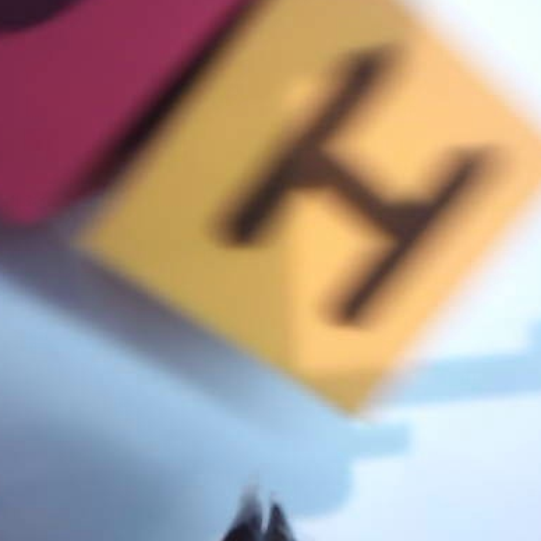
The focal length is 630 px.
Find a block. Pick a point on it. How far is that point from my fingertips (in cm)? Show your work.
Where the fingertips would meet: at (263, 517), depth: about 9.6 cm
Block: at (325, 137), depth: about 8.0 cm
Forward = object depth - fingertip depth = 8.0 - 9.6 = -1.6 cm
Right of the fingertips: about 0.9 cm
Down from the fingertips: about -5.4 cm
Straight-line distance = sqrt(forward^2 + right^2 + down^2) = sqrt((-1.6)^2 + 0.9^2 + (-5.4)^2) = 5.7 cm
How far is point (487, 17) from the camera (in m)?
0.128
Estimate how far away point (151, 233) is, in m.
0.081
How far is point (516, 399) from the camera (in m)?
0.153
